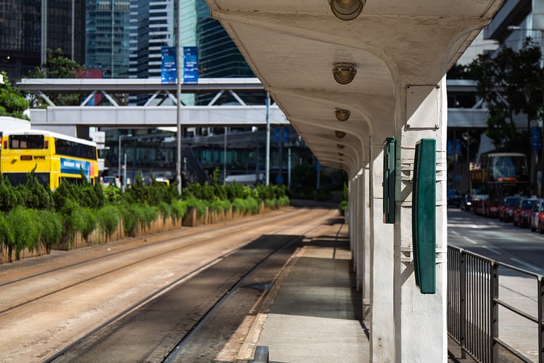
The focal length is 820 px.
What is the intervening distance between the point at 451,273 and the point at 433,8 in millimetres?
5207

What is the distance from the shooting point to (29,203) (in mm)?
21671

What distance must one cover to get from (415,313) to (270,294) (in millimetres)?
9204

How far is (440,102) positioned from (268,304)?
8.19 meters

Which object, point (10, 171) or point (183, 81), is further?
point (183, 81)

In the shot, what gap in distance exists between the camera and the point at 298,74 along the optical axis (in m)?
9.21

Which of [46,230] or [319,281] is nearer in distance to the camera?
[319,281]

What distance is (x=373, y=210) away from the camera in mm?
9225

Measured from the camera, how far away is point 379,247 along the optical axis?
29.8 ft

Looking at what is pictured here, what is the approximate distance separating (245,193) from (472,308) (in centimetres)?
4901

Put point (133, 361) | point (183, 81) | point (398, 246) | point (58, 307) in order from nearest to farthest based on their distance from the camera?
1. point (398, 246)
2. point (133, 361)
3. point (58, 307)
4. point (183, 81)

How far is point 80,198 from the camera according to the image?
82.8 feet

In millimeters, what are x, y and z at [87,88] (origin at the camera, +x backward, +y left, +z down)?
(-60619, 13651, -6877)

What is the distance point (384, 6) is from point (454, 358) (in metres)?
5.14

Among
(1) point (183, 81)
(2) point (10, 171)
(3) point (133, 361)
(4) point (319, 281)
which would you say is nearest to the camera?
(3) point (133, 361)

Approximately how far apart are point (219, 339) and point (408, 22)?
5994 mm

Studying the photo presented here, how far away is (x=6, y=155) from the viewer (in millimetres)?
37774

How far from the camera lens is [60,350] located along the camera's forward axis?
9.35 m

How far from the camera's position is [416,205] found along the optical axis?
559cm

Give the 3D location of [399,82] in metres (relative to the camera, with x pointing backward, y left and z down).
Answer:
(-6.06, -0.94, -0.73)

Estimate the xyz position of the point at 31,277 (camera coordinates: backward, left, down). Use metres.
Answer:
(-16.53, 4.85, 1.94)

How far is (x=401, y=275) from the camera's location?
19.9ft

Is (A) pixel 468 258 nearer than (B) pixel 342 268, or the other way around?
(A) pixel 468 258
